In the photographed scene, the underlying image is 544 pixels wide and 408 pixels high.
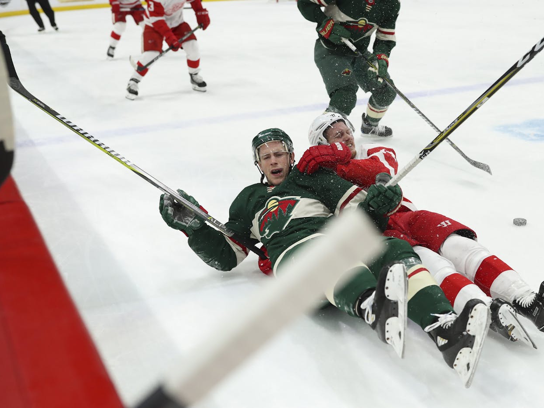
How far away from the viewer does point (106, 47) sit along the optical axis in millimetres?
6368

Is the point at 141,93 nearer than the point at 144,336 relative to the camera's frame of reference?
No

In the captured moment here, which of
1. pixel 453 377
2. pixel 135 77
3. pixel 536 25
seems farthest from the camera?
pixel 536 25

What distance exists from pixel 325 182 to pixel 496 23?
19.9 feet

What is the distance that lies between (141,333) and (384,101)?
6.95 ft

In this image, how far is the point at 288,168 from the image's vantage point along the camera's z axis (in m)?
1.88

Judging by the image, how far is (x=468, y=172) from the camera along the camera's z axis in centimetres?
267

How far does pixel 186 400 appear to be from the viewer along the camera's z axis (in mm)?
385

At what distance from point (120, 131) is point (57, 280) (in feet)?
8.74

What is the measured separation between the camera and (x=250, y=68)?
5.20 m

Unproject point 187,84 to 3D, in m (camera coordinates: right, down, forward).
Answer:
(-0.68, -0.96, 4.73)

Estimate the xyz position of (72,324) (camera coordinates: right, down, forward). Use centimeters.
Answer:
(-29, 18, 86)

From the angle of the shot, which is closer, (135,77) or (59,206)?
(59,206)

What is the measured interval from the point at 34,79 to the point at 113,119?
1586mm

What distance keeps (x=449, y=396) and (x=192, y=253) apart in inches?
40.7

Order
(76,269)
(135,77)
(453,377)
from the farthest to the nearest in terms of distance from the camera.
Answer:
(135,77), (76,269), (453,377)

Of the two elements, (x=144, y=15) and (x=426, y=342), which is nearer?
(x=426, y=342)

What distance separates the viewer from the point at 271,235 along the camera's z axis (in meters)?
1.63

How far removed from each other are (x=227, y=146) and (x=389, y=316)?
6.77 ft

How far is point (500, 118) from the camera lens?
3.51 meters

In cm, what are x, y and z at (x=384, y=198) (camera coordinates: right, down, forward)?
(28, -1, 146)

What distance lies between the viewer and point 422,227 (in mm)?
1681

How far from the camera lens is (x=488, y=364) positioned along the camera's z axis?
1.34 metres
